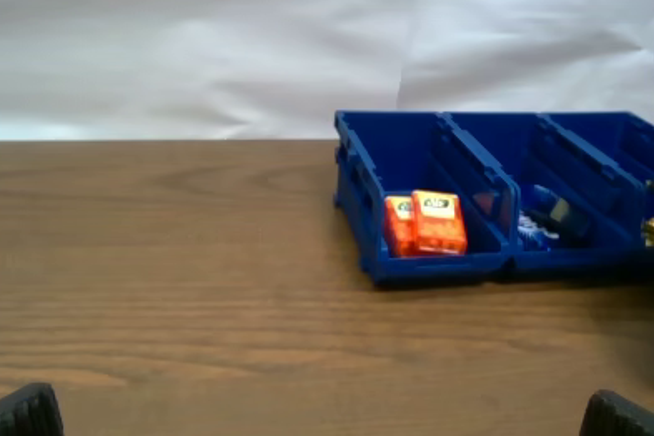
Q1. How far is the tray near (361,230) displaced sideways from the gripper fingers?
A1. 2.1 centimetres to the right, more or less.

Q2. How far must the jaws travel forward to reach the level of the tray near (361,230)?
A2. It's 30.3 centimetres.

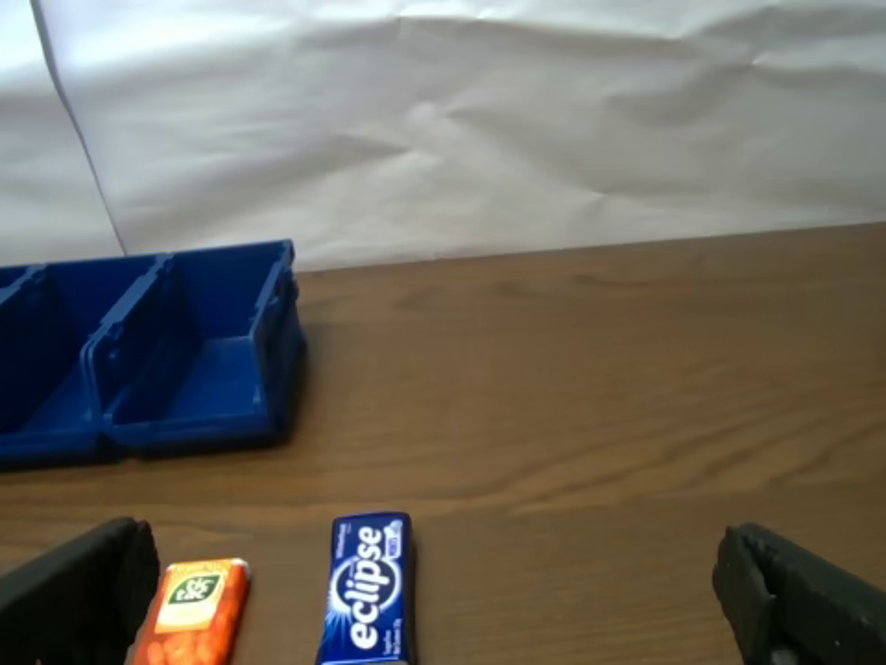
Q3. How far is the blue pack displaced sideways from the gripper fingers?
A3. 3.4 centimetres to the left, more or less.

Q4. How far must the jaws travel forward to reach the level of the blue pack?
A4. It's 10.3 centimetres.

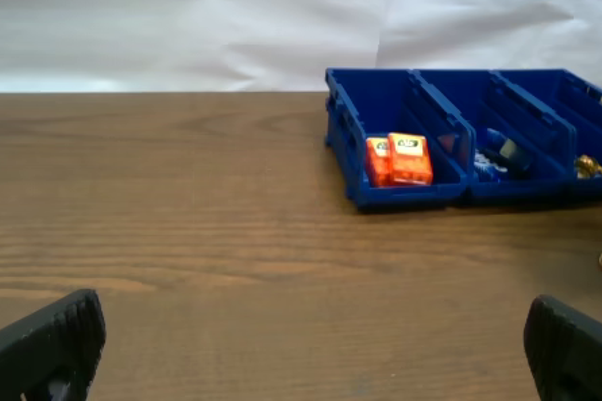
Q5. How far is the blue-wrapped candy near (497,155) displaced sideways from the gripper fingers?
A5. 17.9 centimetres to the right, more or less.

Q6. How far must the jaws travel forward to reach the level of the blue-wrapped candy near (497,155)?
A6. It's 35.3 centimetres.

